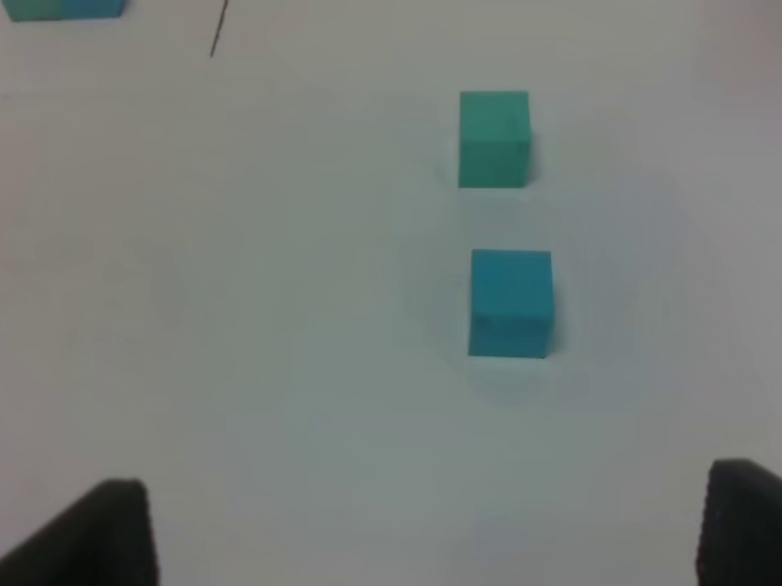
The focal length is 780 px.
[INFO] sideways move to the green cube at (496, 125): right 67 mm
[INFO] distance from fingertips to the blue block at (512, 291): 271 mm
